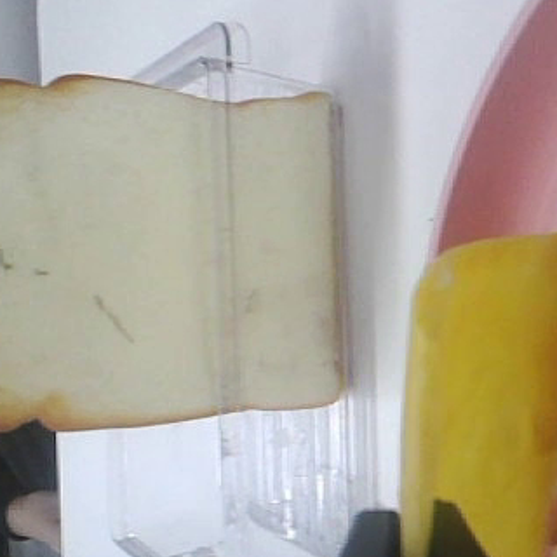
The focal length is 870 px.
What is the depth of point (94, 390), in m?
0.25
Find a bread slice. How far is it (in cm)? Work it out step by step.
Position in the image: (84, 288)
Edges: (111, 81), (124, 425)
Size in pixels = sqrt((124 - 111)^2 + (425 - 81)^2) = 344 px
Physical size: about 10.0 cm
Distance from the camera = focal length * physical size / size in pixels = 870 * 10.0 / 344 = 25.3 cm
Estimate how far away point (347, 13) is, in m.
0.30
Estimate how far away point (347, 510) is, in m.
0.31
